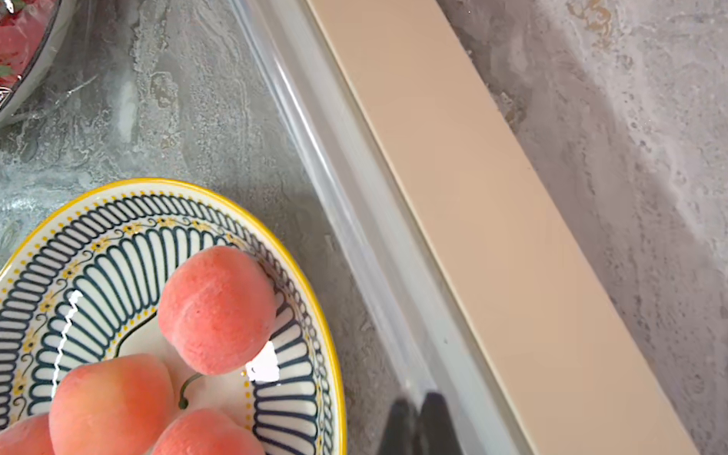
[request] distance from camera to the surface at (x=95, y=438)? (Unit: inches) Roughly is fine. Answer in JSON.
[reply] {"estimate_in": 10}
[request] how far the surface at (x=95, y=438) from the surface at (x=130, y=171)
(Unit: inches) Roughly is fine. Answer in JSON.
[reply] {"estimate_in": 5}
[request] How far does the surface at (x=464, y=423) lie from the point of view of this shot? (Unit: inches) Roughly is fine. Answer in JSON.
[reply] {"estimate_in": 5}
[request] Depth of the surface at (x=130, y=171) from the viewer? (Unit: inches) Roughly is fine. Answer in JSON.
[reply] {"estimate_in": 12}
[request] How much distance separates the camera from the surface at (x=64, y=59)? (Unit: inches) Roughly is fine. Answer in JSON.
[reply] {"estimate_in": 13}
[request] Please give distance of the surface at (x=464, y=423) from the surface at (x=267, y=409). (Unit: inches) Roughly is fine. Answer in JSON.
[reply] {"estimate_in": 6}
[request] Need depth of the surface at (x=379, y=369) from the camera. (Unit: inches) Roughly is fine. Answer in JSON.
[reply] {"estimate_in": 10}
